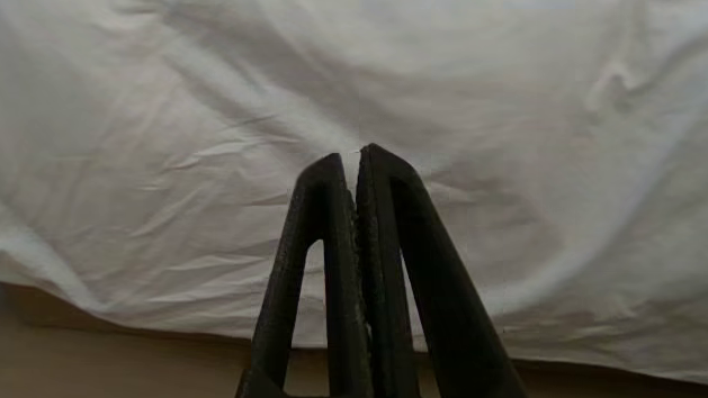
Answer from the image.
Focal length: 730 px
Operator: How much is the distance from point [367, 48] to point [698, 204]?
A. 0.134 metres
B. 0.234 metres
Robot: B
Operator: If you measured straight from point [582, 115] to point [684, 91] with a ruler, what would you get?
A. 0.033 metres
B. 0.018 metres
C. 0.110 metres
D. 0.060 metres
Robot: D
Operator: Say the depth of point [188, 60].
A. 1.092 metres
B. 0.243 metres
C. 0.115 metres
D. 0.515 metres
Robot: D
Operator: Could you estimate how far point [367, 48] is from the camera?
A. 0.149 metres
B. 0.482 metres
C. 0.867 metres
D. 0.268 metres
Robot: B
